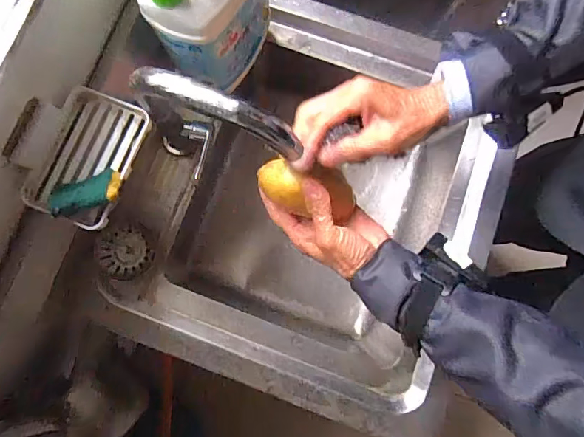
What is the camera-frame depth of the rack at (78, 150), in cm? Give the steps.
Edge pixels: (103, 93), (53, 215)
Physical size across the line of sight ~ 12.5 cm
Apparent size = sqrt((103 - 53)**2 + (215 - 93)**2) = 132 px
Focal length ~ 430 px
Depth = focal length * physical size / apparent size = 430 * 12.5 / 132 = 40.7 cm
